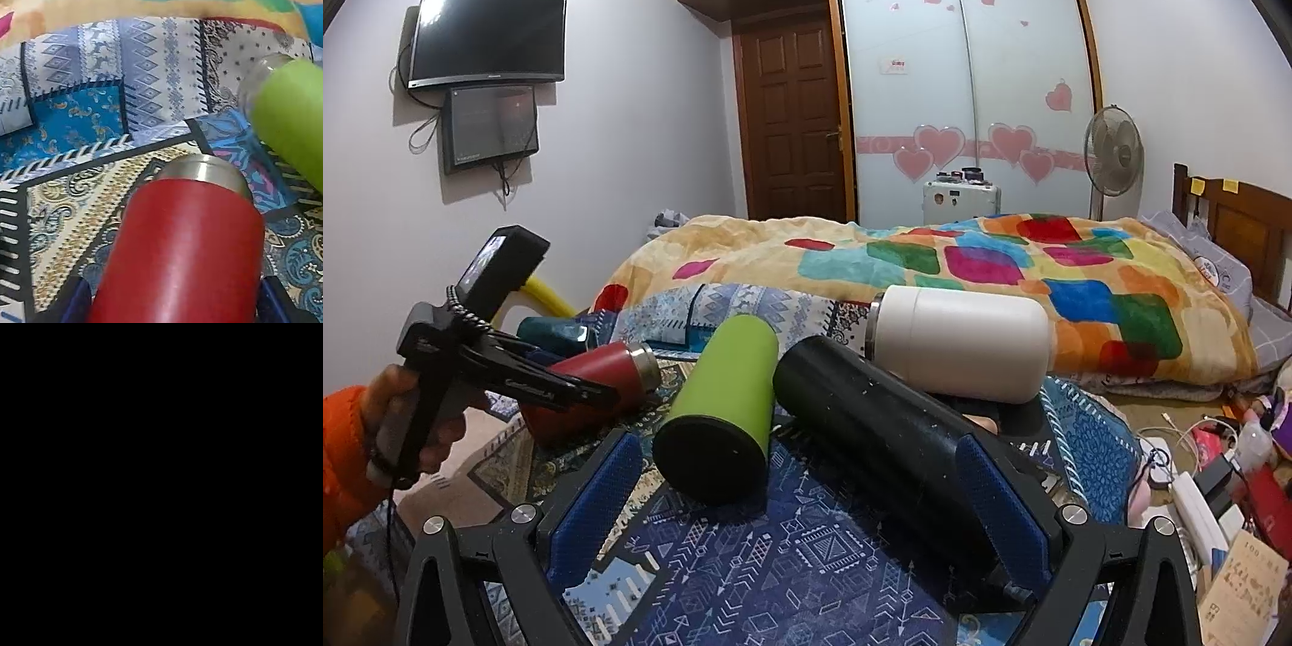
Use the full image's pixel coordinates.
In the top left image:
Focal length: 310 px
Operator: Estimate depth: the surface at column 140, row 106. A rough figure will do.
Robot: 361 millimetres
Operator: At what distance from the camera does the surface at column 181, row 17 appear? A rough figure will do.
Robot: 374 millimetres
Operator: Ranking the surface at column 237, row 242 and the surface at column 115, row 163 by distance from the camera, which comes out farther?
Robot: the surface at column 115, row 163
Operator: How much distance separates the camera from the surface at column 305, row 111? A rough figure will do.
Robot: 146 millimetres
